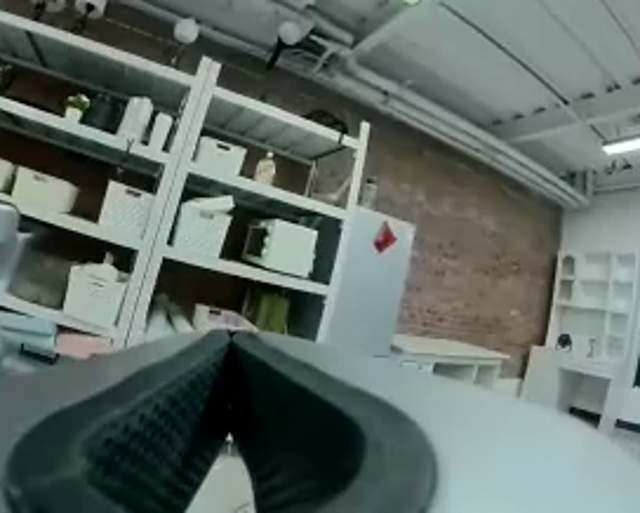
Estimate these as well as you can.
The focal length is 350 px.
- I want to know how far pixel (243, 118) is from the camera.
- Around 1.893 m.
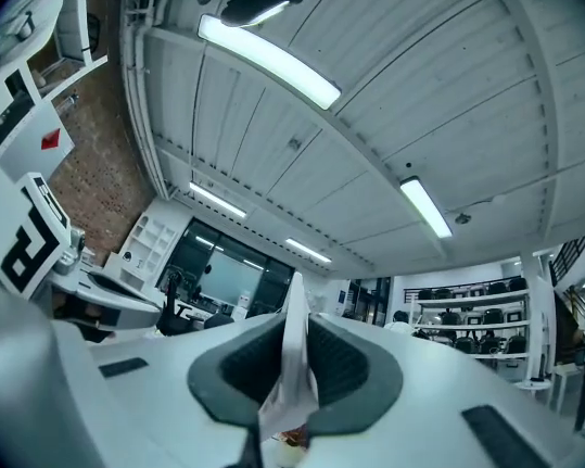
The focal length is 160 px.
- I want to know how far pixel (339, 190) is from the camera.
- Around 2.238 m.
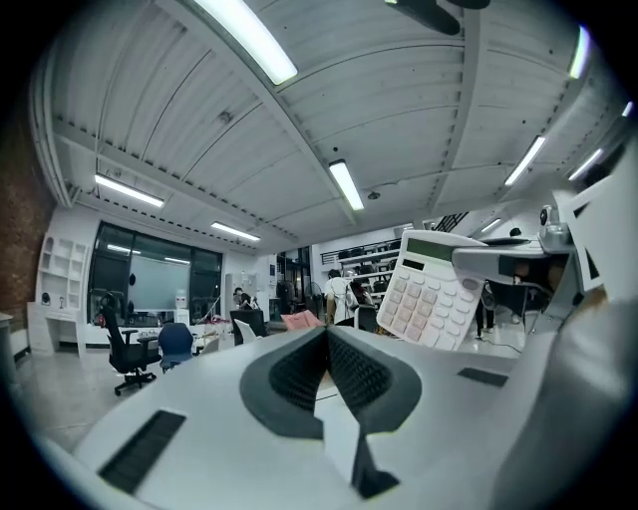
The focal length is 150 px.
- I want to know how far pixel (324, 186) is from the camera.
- Around 2.461 m.
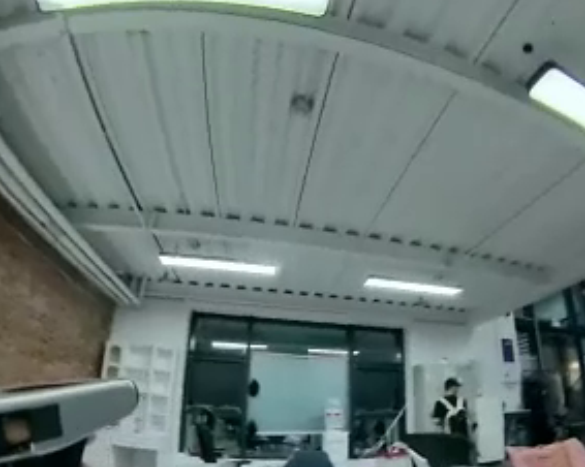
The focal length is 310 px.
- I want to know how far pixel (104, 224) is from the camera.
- Around 2.978 m.
